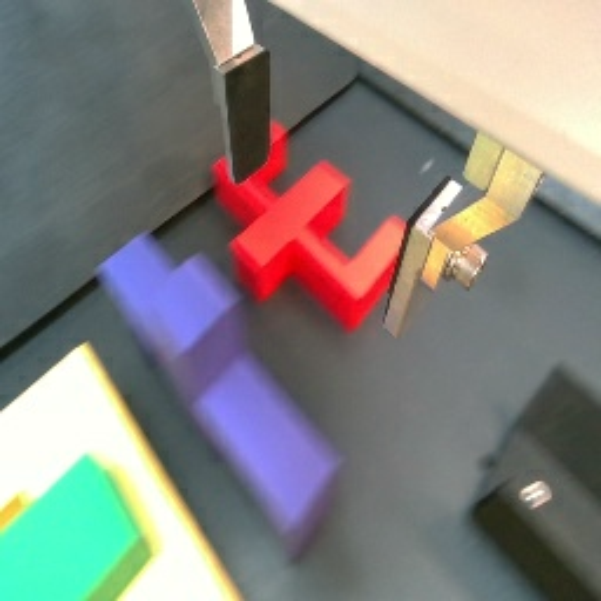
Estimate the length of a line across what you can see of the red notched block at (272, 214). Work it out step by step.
Actual size ≈ 16.0 cm
Edge pixels: (214, 169), (379, 297)
Size in the image = √((379 − 214)² + (297 − 169)²) = 209 px
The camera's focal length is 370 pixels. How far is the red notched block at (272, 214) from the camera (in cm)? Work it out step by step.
Depth = focal length × actual size ÷ size in the image = 370 × 16.0 ÷ 209 = 28.3 cm
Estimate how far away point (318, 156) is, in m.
0.368
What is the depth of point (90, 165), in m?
0.277
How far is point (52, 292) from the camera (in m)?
0.268
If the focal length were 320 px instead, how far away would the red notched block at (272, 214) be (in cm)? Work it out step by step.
Depth = focal length × actual size ÷ size in the image = 320 × 16.0 ÷ 209 = 24.5 cm
